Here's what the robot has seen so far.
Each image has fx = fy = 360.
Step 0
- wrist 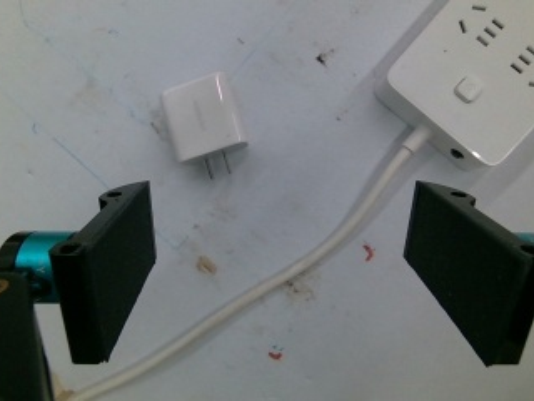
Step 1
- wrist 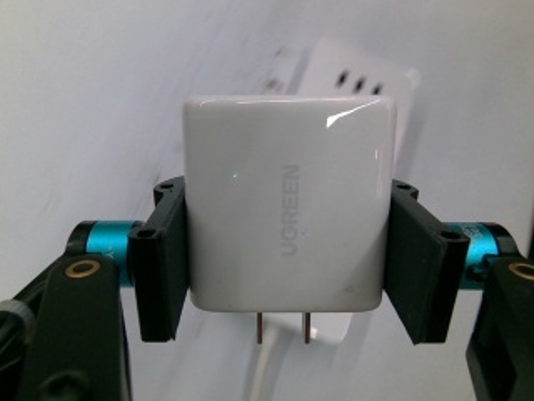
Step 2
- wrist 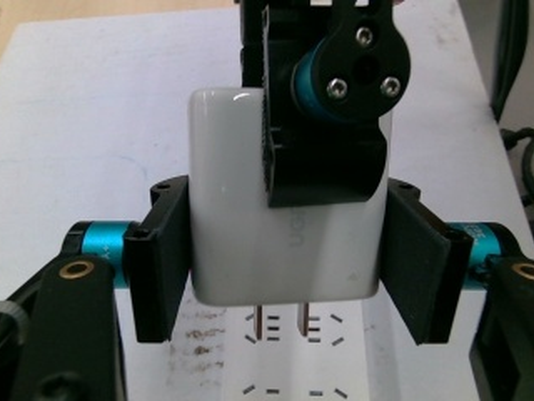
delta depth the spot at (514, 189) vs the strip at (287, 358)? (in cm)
about 6.9 centimeters
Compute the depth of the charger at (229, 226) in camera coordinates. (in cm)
about 9.2 centimeters
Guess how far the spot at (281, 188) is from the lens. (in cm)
about 8.7 centimeters
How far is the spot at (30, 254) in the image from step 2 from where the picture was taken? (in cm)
about 28.1 centimeters
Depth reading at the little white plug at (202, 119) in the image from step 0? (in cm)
about 22.6 centimeters
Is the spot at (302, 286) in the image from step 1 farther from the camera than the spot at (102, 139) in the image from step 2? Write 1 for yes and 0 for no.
0
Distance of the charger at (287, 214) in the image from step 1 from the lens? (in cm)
about 8.8 centimeters
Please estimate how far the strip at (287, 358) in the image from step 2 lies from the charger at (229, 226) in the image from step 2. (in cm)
about 15.9 centimeters
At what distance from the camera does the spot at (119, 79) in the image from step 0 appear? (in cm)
about 25.7 centimeters
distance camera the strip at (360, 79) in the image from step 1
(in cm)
about 28.2 centimeters
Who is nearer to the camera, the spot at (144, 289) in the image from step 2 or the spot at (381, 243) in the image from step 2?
the spot at (144, 289) in the image from step 2
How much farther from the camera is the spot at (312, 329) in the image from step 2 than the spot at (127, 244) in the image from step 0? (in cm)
13.9 centimeters
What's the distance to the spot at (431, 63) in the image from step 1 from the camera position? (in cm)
about 32.9 centimeters
